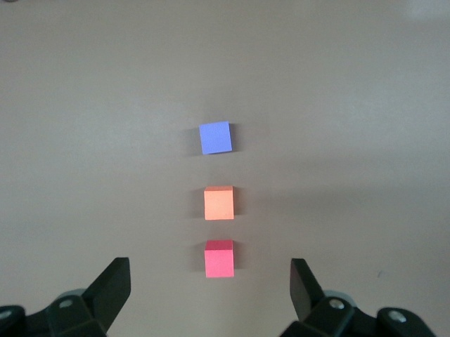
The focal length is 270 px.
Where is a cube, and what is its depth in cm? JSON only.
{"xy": [219, 263], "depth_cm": 58.9}
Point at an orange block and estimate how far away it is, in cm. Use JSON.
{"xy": [219, 207], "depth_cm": 56.9}
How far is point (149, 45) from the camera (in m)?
0.594
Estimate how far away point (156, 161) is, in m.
0.622
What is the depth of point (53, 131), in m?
0.615
